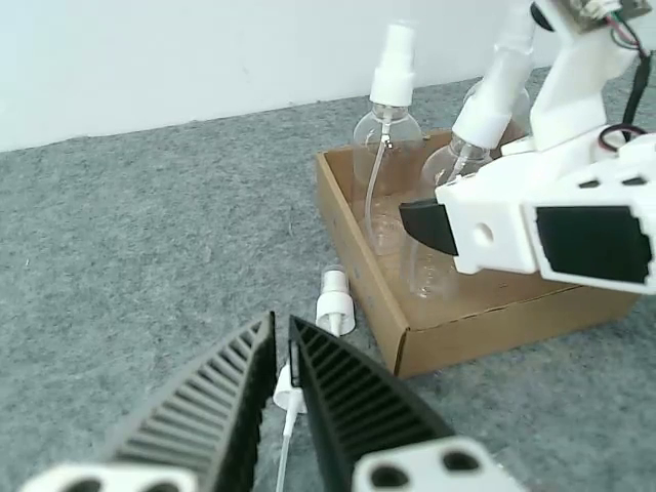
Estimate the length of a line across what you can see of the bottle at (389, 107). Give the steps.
Real span ~ 16.1 cm
Endpoints: (382, 255), (393, 23)
Apparent span = sqrt((393 - 382)**2 + (255 - 23)**2) = 232 px
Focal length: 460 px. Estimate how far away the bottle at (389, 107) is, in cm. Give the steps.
Distance = focal length * real span / apparent span = 460 * 16.1 / 232 = 31.9 cm
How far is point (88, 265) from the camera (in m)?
0.380
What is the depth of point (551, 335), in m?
0.301
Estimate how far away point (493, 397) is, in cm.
27.8
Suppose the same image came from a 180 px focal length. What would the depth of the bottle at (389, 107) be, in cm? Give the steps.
Distance = focal length * real span / apparent span = 180 * 16.1 / 232 = 12.5 cm
